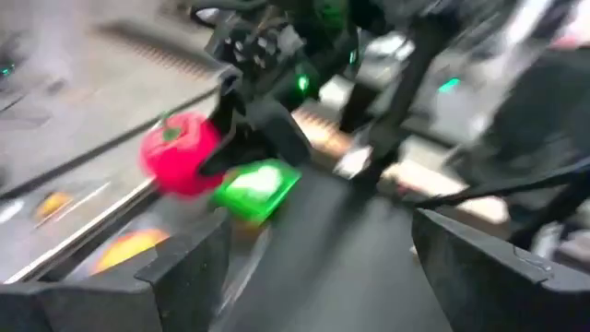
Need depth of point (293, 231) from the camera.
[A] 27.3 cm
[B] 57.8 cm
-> [B] 57.8 cm
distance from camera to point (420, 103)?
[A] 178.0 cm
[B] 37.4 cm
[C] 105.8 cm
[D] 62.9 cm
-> [C] 105.8 cm
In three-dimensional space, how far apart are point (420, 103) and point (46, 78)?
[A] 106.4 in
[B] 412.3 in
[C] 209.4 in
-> [A] 106.4 in
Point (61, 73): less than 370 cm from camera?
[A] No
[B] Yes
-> [B] Yes
